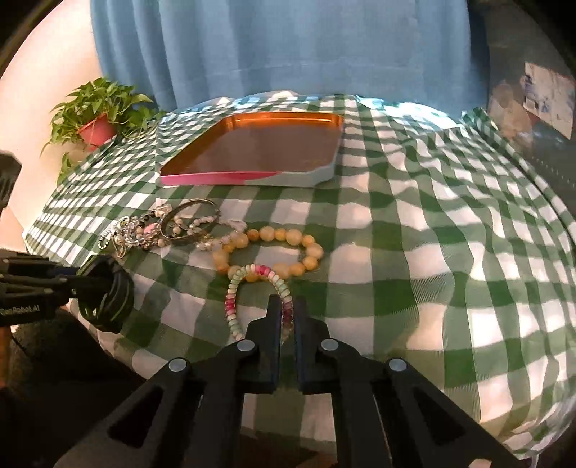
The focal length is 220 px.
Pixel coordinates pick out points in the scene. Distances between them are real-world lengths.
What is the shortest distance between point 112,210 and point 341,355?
0.350 m

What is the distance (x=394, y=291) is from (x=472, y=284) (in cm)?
7.6

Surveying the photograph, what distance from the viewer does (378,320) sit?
0.395 feet

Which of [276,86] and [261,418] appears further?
[276,86]

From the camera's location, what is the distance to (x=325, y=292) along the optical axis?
145mm

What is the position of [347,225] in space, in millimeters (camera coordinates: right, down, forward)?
(51, -17, 183)

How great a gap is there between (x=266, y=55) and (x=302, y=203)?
553 millimetres

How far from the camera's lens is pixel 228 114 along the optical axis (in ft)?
1.654

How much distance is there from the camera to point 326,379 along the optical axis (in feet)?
0.198

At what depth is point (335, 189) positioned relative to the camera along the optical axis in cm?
21.9

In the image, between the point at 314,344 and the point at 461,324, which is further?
the point at 461,324

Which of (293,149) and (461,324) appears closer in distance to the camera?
(461,324)

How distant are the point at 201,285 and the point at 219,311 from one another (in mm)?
29

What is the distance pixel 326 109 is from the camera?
43.1 cm

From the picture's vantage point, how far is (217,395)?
1.97 inches

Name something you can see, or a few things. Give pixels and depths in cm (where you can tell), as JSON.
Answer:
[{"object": "yellow bead bracelet", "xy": [288, 236]}, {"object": "potted plant", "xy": [97, 122]}, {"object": "blue curtain", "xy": [288, 54], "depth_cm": 42.3}]

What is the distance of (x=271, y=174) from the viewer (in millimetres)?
220

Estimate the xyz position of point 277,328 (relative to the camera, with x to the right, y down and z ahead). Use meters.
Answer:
(-0.004, 0.034, 0.087)
